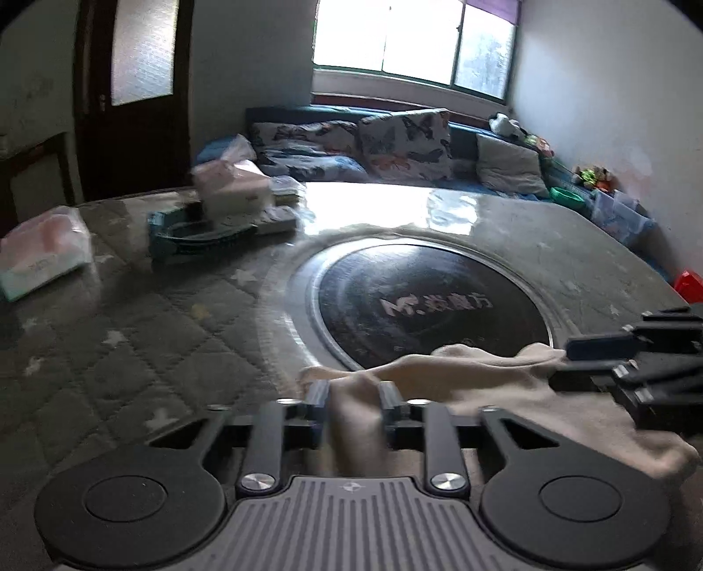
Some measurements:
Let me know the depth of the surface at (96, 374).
roughly 18 centimeters
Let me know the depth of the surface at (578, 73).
roughly 168 centimeters
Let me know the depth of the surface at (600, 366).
roughly 19 centimeters
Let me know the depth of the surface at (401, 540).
roughly 5 centimeters
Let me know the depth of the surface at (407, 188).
roughly 57 centimeters
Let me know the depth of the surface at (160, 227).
roughly 29 centimeters
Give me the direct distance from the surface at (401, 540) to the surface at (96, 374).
roughly 24 centimeters
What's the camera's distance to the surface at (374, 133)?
roughly 178 centimeters
